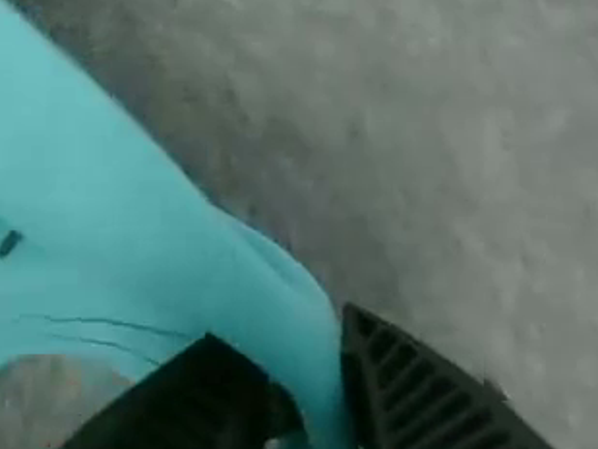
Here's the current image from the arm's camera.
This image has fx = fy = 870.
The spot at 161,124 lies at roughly 325 mm from the camera.
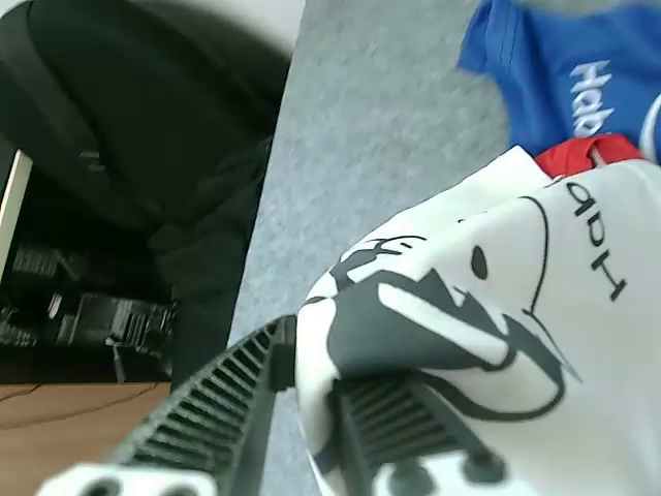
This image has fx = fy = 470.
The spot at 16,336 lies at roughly 1385 mm from the camera.
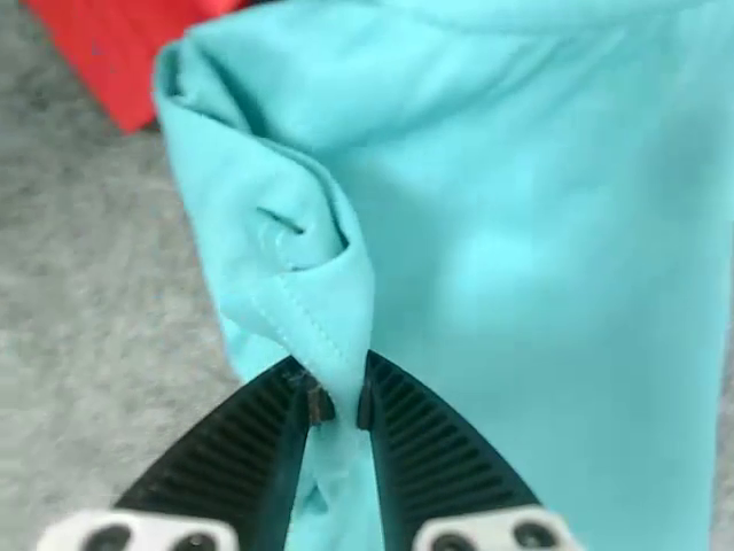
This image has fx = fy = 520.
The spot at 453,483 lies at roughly 87 mm from the camera.
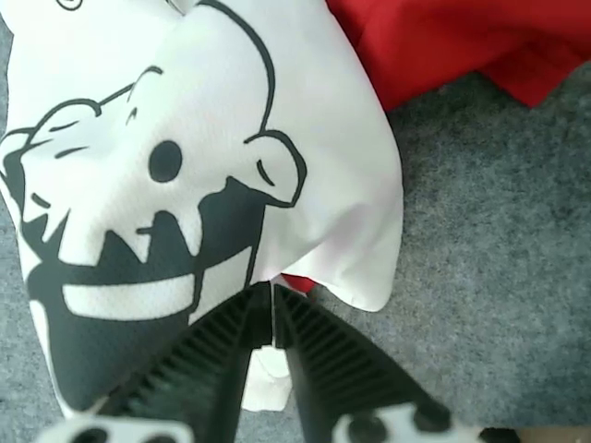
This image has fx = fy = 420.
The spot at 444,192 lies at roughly 186 mm from the camera.
